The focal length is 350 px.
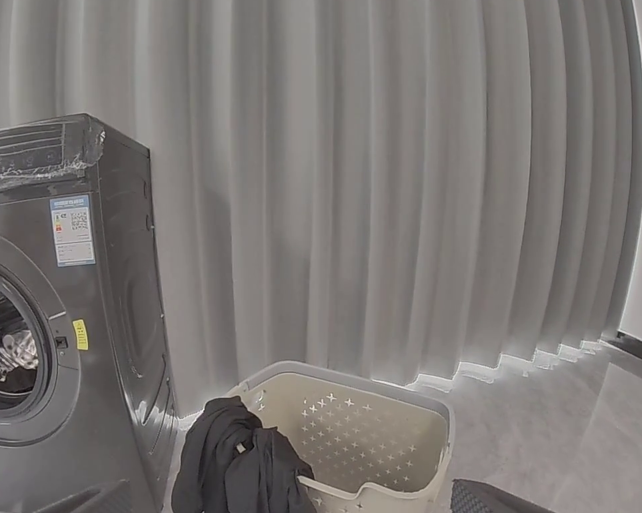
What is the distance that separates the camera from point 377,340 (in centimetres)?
116.8

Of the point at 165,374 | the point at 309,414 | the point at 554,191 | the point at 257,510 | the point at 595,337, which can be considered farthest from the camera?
the point at 595,337

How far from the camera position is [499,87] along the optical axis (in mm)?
1150

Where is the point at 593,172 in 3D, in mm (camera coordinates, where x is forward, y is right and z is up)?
(1347, 1218, 414)

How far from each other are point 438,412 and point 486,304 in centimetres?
87.4

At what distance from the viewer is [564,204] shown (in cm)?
132.9

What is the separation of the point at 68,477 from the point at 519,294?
5.350ft

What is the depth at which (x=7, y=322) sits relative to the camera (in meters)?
0.71

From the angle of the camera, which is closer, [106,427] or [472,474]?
[106,427]

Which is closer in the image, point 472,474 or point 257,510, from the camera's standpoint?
point 257,510

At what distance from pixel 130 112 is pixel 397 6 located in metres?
0.87

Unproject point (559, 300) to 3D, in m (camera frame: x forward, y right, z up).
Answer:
(1.405, 1.083, -0.165)

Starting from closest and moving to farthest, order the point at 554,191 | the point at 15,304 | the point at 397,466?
the point at 15,304 < the point at 397,466 < the point at 554,191

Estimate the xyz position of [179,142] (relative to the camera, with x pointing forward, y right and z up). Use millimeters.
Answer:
(893, -380, 322)

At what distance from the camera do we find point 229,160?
911mm

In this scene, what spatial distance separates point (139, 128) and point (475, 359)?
1.46 metres

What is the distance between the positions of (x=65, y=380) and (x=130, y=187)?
1.349 feet

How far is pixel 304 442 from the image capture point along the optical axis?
2.344ft

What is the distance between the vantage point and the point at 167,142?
0.87 metres

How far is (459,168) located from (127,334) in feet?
3.62

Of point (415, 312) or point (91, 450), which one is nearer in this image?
point (91, 450)

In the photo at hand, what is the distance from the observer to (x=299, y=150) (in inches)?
38.88

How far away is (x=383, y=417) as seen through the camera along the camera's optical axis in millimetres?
617
